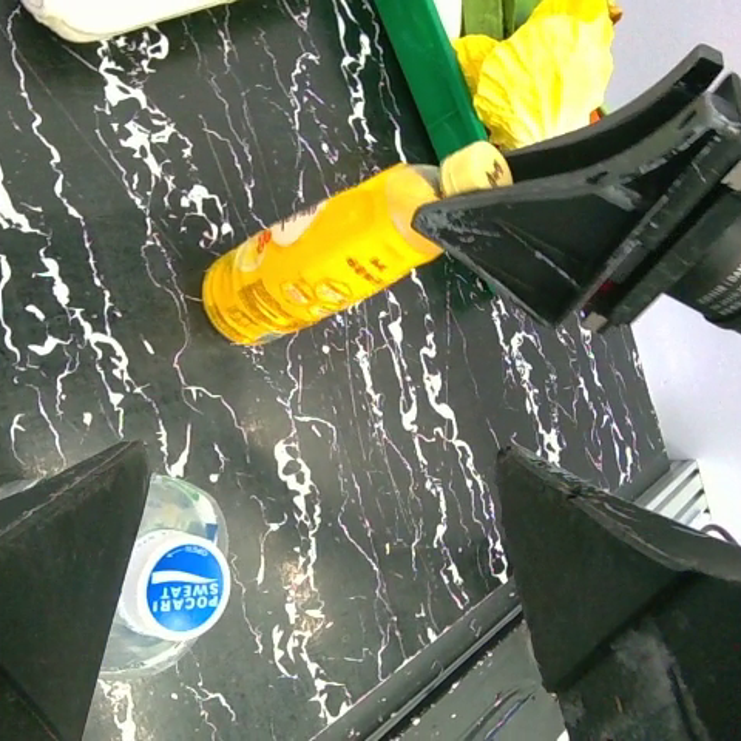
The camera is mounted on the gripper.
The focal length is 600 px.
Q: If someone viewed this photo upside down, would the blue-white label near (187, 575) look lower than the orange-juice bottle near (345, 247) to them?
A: No
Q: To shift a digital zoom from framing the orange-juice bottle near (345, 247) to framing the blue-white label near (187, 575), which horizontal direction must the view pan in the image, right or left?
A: Left
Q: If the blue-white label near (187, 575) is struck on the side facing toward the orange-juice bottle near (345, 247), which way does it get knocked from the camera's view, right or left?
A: Left
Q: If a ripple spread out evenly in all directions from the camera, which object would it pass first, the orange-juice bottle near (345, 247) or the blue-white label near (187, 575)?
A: The blue-white label
